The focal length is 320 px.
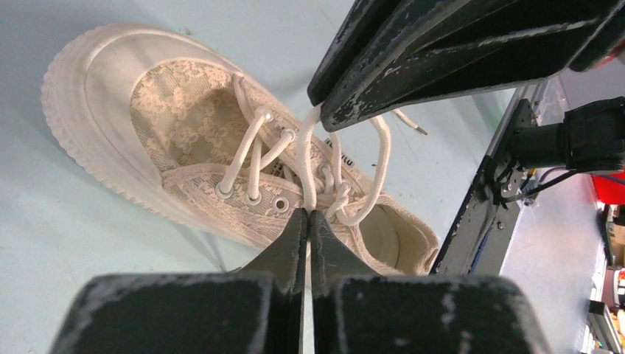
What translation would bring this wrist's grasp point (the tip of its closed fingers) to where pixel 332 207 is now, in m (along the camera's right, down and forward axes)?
(0.013, -0.001, 0.033)

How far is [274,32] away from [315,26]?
44 millimetres

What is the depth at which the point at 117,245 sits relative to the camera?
0.581ft

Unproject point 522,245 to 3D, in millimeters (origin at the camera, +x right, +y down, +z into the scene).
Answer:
(325, 106, 493)

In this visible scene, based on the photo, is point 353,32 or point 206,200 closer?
point 353,32

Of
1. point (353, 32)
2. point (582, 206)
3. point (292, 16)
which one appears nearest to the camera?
point (353, 32)

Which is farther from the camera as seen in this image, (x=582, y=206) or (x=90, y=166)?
(x=582, y=206)

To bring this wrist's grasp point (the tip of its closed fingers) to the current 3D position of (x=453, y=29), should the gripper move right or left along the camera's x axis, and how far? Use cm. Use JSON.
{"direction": "right", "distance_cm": 4.1}

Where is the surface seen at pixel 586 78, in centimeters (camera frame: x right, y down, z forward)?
(55.7, -20.3, 64.3)

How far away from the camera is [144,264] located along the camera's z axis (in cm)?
18.5

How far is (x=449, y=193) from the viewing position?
1.264 feet

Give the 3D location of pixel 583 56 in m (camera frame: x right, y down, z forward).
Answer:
(0.083, -0.038, 0.097)

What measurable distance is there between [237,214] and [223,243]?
0.059 m

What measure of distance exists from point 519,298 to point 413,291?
1.1 centimetres

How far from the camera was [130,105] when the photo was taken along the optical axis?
141 millimetres

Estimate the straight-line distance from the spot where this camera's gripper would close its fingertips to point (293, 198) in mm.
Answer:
30

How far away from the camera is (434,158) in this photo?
14.57 inches

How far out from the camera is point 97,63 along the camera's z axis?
135mm

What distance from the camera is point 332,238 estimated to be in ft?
0.343

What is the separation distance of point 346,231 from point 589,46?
13.2 cm

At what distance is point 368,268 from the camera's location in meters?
0.081

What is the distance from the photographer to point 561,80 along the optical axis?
0.667 metres

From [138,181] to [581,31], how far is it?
0.175m

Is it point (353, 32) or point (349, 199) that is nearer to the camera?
point (353, 32)

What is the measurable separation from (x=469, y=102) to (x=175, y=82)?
0.397 metres

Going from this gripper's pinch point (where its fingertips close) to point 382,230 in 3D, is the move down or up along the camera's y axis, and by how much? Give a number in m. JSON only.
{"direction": "down", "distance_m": 0.024}

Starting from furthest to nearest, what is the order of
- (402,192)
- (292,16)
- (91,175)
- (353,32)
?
(402,192) → (292,16) → (91,175) → (353,32)
